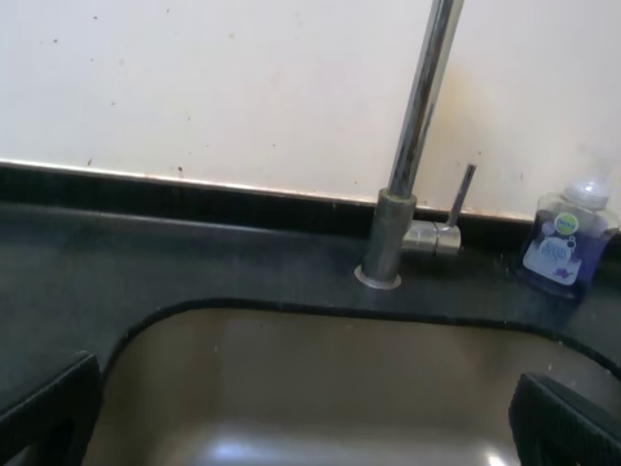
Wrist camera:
Input: Sideways move to line up with the soap bottle at pixel x=567, y=240, please.
a. right by 0.260 metres b. left by 0.260 metres
Output: a. right by 0.260 metres
Input: Should the end effector go left or right so it's aligned with the tap at pixel x=412, y=144?
a. right b. left
Output: a. right
Input: How far is the tap at pixel x=412, y=144 in front of your fingers, counting only the gripper's forward direction?
a. 0.107 metres b. 0.177 metres c. 0.293 metres d. 0.486 metres
Output: c. 0.293 metres
